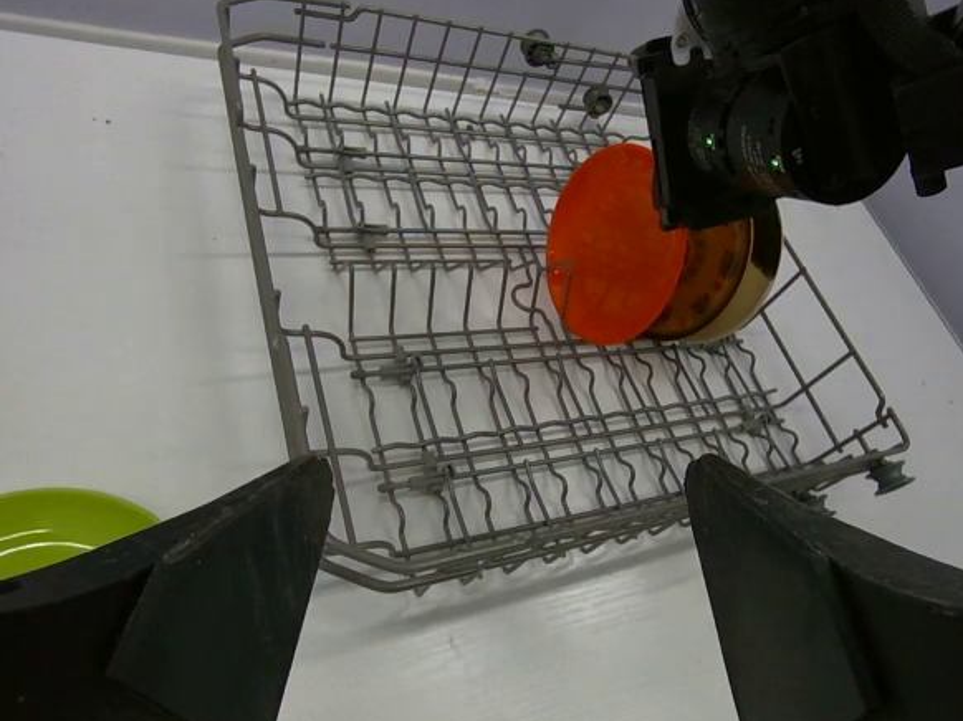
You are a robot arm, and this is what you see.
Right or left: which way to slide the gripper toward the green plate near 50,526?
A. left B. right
A
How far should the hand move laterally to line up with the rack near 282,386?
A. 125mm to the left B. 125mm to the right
A
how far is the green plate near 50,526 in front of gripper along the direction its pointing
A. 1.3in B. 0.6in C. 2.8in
C
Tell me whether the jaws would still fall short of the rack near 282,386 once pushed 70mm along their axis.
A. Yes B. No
A
